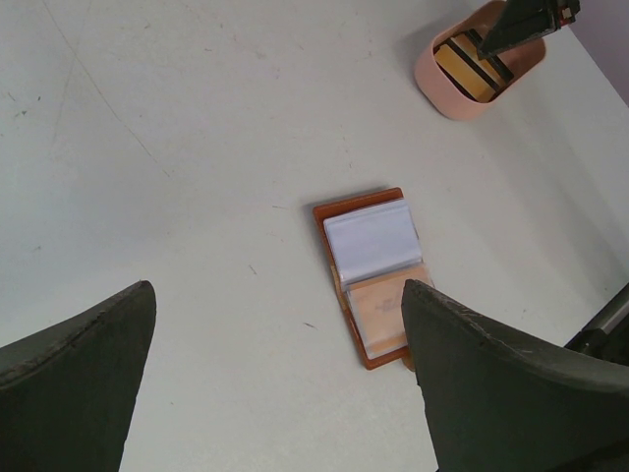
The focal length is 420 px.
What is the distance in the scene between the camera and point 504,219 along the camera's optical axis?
19.77 inches

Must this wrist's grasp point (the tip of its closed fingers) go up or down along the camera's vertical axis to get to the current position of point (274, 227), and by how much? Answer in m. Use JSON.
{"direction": "up", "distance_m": 0.026}

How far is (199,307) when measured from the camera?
35.0 cm

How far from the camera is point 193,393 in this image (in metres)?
0.328

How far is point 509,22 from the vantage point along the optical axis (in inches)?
19.12

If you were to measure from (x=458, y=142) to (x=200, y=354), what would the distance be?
1.240 feet

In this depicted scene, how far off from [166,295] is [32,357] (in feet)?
0.908

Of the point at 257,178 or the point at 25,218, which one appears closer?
the point at 25,218

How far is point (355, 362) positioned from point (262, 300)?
3.99 inches

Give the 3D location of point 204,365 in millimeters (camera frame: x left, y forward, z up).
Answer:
(90, 338, -106)

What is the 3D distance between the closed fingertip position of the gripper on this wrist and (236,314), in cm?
22.3

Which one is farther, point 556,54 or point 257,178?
point 556,54

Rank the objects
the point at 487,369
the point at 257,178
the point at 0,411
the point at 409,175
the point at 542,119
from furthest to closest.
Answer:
the point at 542,119 > the point at 409,175 > the point at 257,178 > the point at 487,369 > the point at 0,411

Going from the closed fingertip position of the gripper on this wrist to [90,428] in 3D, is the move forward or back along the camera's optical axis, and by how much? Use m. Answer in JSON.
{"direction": "back", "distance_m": 0.054}

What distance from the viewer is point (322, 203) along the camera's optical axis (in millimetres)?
423

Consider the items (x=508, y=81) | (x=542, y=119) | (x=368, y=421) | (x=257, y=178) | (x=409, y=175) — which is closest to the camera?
(x=368, y=421)

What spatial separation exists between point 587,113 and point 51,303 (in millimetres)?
698

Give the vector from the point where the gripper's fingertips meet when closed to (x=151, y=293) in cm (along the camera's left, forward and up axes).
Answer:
(4.4, -0.6, -0.2)

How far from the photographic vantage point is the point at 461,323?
0.104 metres

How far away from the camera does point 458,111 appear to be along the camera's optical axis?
1.656ft

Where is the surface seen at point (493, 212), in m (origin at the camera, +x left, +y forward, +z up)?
(-0.204, 0.500, 0.026)

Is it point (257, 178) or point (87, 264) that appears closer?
point (87, 264)

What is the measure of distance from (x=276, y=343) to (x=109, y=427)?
0.264m

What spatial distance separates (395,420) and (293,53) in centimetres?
38.9

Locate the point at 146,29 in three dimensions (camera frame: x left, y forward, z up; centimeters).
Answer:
(16.9, 41.1, 20.8)

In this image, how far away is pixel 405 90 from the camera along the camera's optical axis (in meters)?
0.509

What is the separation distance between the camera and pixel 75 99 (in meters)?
0.363
